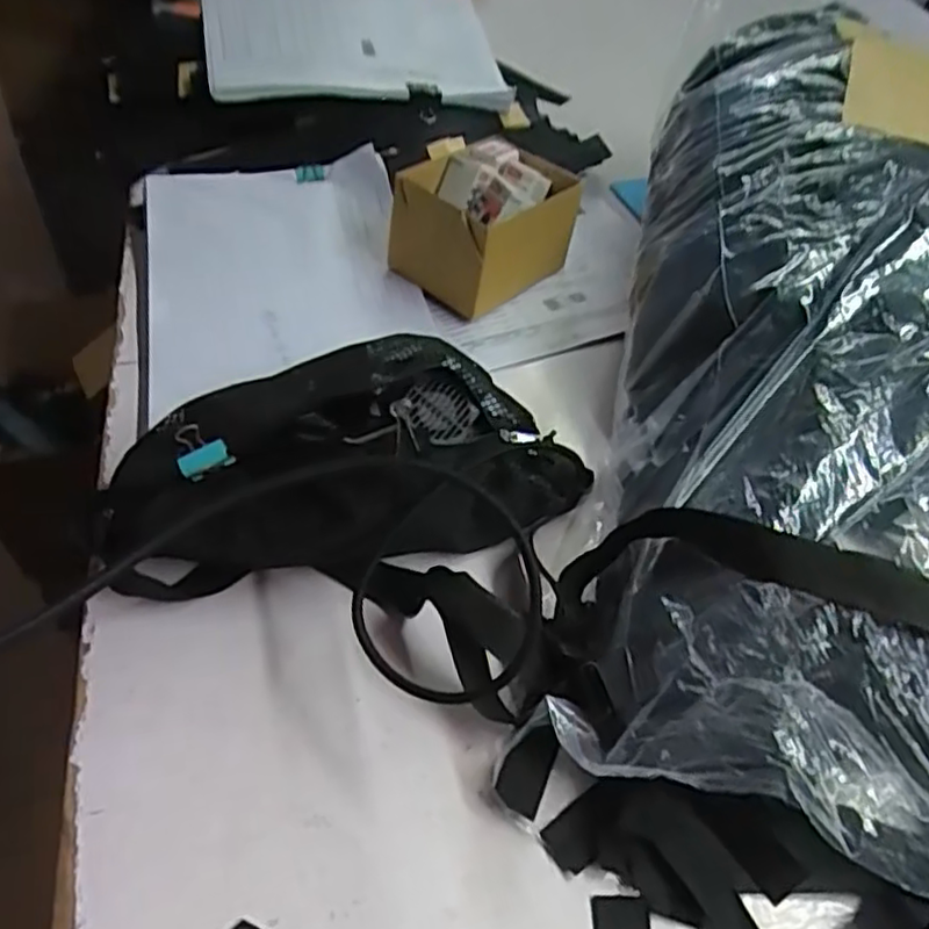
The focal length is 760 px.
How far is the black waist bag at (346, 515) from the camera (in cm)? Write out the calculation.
Edges: (91, 534), (532, 415)
True size ≈ 27.1 cm
Apparent size = √((532 - 91)² + (534 - 415)²) = 457 px
Depth = focal length · true size / apparent size = 760 · 27.1 / 457 = 45.1 cm
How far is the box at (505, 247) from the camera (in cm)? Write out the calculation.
Edges: (390, 232), (573, 232)
True size ≈ 15.4 cm
Apparent size = 573 - 390 = 183 px
Depth = focal length · true size / apparent size = 760 · 15.4 / 183 = 64.0 cm
